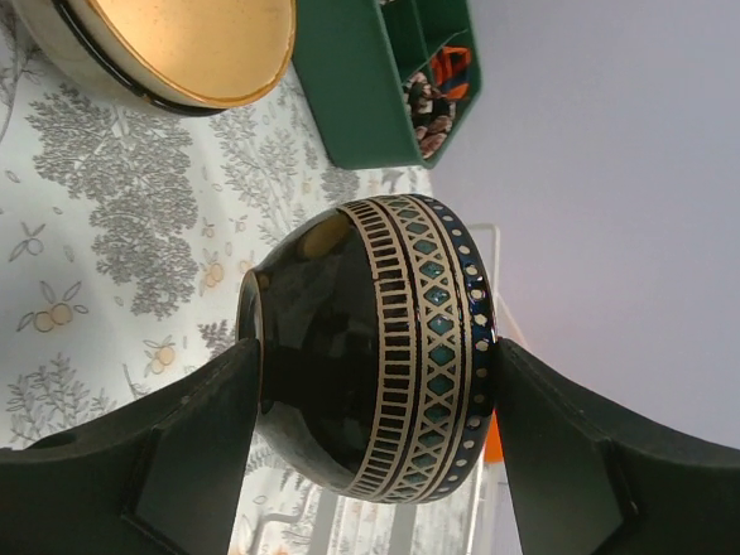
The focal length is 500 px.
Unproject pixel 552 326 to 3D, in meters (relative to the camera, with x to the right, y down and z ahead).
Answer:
(0.250, 0.067, 0.672)

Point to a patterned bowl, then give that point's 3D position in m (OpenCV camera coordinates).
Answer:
(381, 370), at (0.003, 0.025, 0.131)

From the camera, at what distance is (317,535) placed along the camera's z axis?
30.2 cm

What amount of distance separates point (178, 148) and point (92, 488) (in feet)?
0.831

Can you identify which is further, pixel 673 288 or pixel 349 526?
pixel 673 288

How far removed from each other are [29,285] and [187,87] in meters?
0.107

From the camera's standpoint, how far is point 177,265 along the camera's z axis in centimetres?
27.9

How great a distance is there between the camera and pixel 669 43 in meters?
0.489

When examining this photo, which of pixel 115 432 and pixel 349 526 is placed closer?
pixel 115 432

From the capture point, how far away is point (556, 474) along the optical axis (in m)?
0.092

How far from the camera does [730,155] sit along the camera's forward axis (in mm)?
504

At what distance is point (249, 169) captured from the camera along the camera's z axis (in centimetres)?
33.4

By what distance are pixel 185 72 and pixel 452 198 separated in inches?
18.74

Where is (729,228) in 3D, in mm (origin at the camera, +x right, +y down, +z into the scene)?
(396, -54, 532)

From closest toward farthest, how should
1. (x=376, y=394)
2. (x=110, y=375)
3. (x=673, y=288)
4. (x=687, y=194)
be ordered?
1. (x=376, y=394)
2. (x=110, y=375)
3. (x=687, y=194)
4. (x=673, y=288)

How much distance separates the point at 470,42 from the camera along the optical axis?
1.716 ft

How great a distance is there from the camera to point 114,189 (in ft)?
0.812

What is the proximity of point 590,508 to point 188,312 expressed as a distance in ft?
0.822
